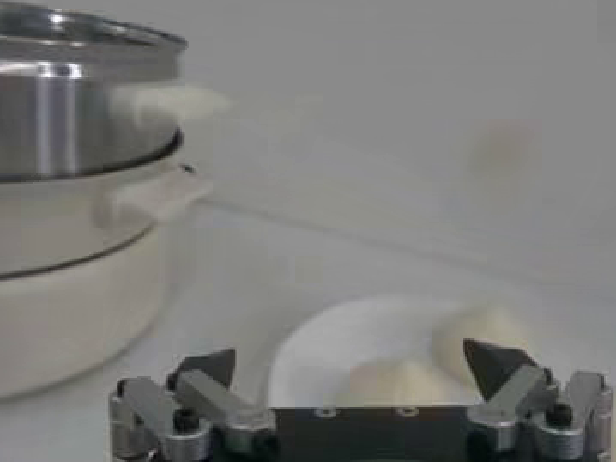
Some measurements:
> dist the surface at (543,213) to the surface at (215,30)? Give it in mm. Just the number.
433
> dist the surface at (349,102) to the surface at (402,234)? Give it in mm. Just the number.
169
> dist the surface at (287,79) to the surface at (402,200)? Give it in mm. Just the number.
194
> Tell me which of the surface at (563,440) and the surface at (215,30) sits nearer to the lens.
surface at (563,440)
